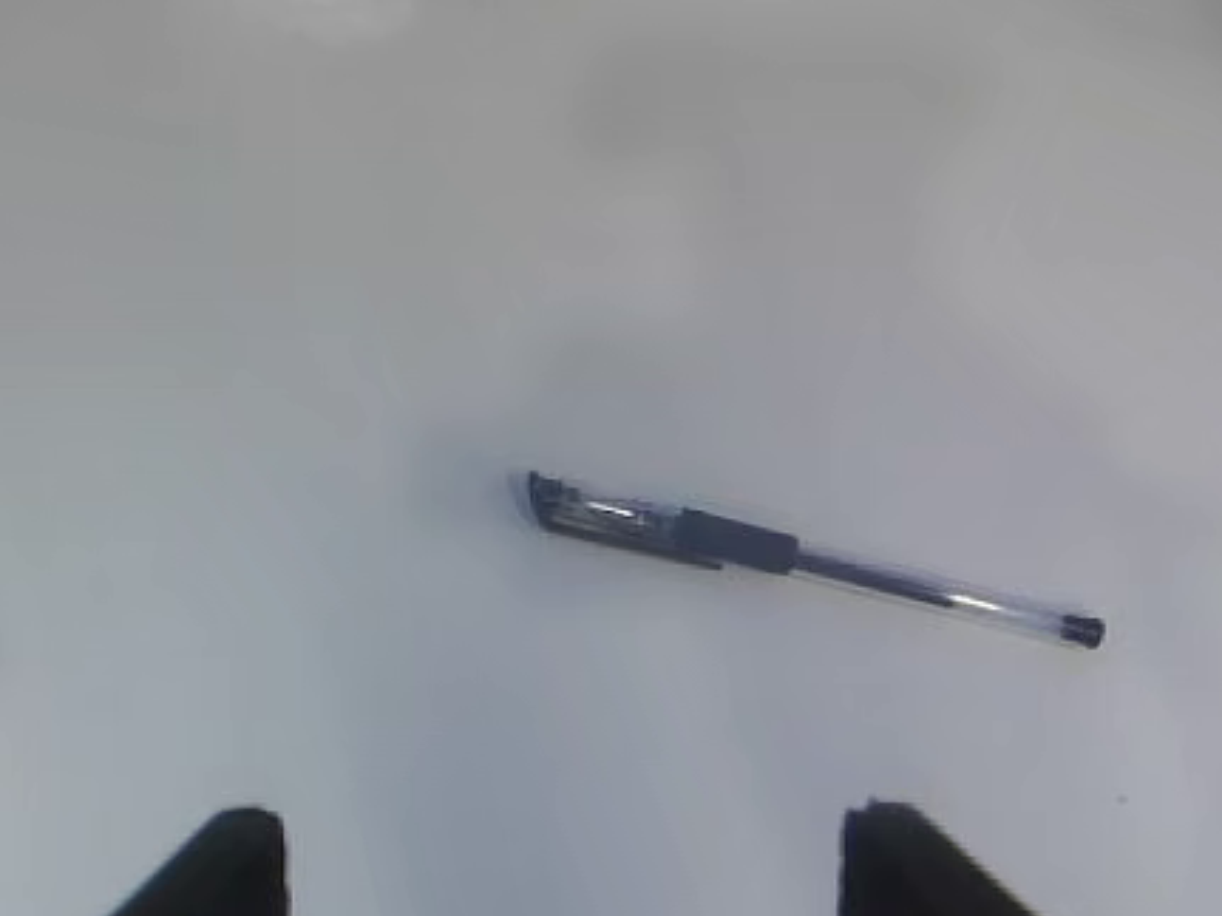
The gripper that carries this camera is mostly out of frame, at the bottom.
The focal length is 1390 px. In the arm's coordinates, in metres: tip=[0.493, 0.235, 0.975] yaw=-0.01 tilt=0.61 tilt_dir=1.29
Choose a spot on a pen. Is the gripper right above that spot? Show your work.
Pen: at (636, 526)
Where the gripper would land: (386, 866)
Error right in the picture: about 0.057 m
Error up in the picture: about 0.080 m
Picture right, in the arm's axes = (cos(yaw), sin(yaw)) = (cos(-0.01), sin(-0.01)) = (1.000, -0.010)
Picture up, in the arm's axes = (-sin(yaw), cos(yaw)) = (0.010, 1.000)
Move = error right * picture right + error up * picture up = 0.057 * (1.000, -0.010) + 0.080 * (0.010, 1.000) = (0.058, 0.079) m
Target = tip + move = (0.493, 0.235) + (0.058, 0.079) = (0.551, 0.314) m
Distance to move = sqrt(0.058^2 + 0.079^2) = 0.098 m
Lined up (within 0.02 m)? 0.098 >= 0.02, so no
